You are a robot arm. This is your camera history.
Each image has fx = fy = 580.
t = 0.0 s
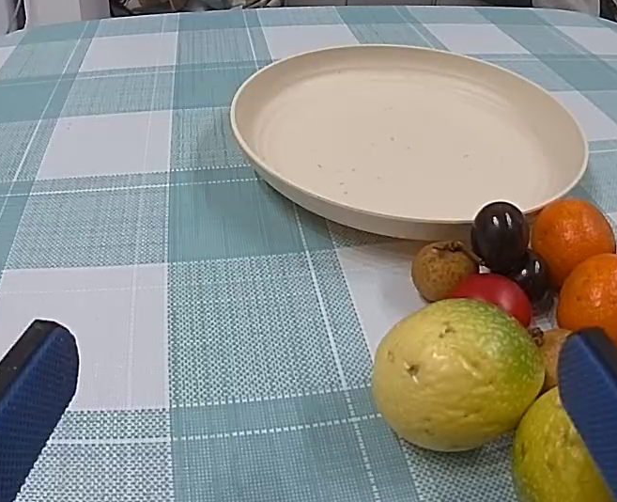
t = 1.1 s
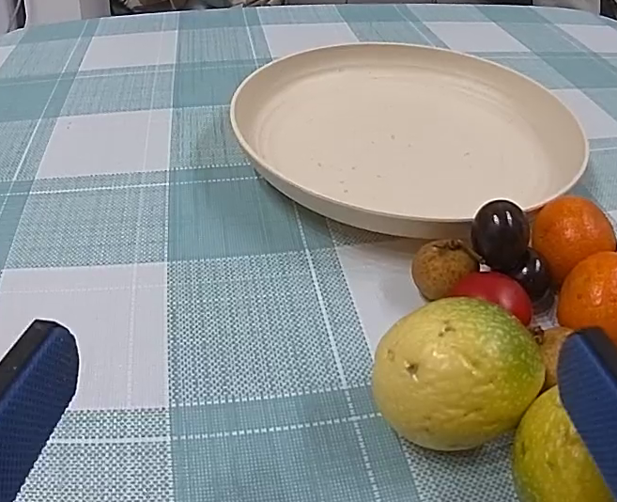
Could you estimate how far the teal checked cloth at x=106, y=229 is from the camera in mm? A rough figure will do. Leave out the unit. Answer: 262
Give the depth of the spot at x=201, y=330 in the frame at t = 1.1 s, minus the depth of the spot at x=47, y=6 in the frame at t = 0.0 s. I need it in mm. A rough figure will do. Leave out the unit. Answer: -836
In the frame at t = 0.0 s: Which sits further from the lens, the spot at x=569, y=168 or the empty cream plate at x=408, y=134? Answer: empty cream plate at x=408, y=134
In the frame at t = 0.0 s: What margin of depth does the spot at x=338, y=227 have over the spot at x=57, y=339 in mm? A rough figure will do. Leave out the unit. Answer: 170
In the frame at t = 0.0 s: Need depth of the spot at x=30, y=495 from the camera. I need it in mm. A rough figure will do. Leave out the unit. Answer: 160
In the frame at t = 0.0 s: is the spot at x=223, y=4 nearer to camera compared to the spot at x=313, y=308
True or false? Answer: false
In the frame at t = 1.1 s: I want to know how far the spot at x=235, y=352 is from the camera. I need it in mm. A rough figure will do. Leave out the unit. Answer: 212
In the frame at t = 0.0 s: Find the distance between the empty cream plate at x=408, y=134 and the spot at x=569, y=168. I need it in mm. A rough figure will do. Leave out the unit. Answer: 97
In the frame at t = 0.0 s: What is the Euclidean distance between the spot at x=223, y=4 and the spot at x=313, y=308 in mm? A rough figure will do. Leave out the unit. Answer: 1379
